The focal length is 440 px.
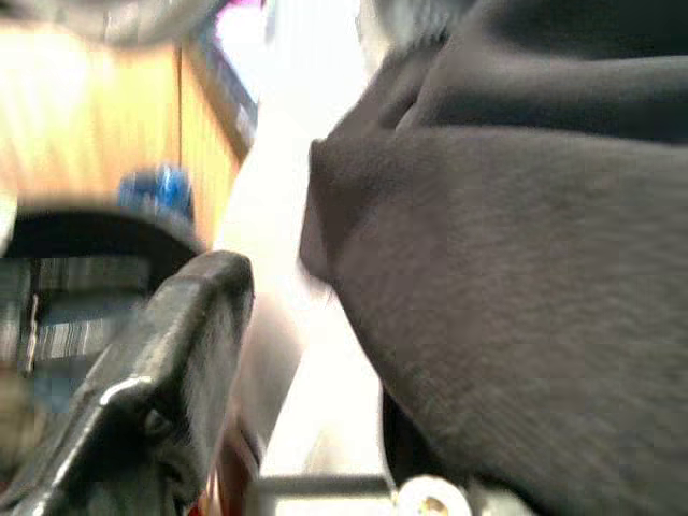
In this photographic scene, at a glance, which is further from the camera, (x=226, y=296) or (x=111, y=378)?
(x=226, y=296)

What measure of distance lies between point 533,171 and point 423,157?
1.9 centimetres

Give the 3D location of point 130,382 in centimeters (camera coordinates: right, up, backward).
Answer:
(-2.8, -1.7, -5.6)

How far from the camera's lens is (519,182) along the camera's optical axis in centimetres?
6.3

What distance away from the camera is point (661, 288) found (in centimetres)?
5.2

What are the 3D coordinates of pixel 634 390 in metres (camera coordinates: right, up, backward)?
(0.032, -0.015, -0.049)

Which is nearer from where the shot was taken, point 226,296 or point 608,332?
point 608,332

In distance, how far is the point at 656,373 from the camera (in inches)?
1.89

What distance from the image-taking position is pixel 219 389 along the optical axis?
0.07m

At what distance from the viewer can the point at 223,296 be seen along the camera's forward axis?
7.9cm

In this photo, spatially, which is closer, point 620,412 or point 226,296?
point 620,412

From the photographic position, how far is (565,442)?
0.05m

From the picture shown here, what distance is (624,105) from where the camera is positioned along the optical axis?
2.74 inches

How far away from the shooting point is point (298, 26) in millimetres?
266

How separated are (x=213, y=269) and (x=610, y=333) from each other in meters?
0.07

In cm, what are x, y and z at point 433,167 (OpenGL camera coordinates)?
(1.5, 1.4, -7.3)

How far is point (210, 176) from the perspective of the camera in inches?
34.91

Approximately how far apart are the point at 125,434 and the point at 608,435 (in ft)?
0.19

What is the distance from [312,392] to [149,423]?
18.3cm
